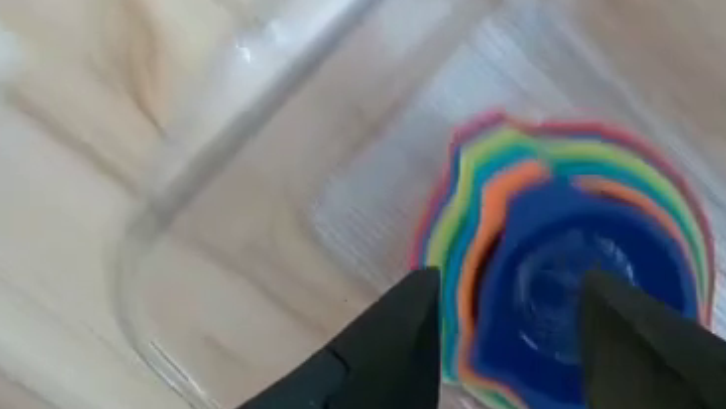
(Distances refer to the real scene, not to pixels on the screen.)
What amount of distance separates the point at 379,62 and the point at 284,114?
0.038 meters

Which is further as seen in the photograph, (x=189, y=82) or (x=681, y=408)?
(x=189, y=82)

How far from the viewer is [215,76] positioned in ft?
0.760

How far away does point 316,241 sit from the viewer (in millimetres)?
234

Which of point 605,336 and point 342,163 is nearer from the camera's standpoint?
point 605,336

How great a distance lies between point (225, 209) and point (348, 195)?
0.044 metres

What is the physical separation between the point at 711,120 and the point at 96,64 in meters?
0.220

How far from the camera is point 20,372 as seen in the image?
0.246m

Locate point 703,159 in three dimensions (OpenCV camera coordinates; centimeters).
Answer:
(12.5, -1.6, 22.1)

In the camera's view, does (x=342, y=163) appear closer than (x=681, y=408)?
No

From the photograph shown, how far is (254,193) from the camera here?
0.769 ft

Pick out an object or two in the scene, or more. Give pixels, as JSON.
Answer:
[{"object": "clear basket", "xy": [254, 54]}, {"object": "measuring cups", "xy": [572, 253]}]

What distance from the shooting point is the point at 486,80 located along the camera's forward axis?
8.82 inches

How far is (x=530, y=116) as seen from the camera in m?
0.224

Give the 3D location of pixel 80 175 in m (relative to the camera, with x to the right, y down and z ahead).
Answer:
(-0.097, -0.010, 0.238)

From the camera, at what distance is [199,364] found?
24.1cm

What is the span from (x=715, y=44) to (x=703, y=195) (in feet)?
0.181

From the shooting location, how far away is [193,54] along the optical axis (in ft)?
0.760
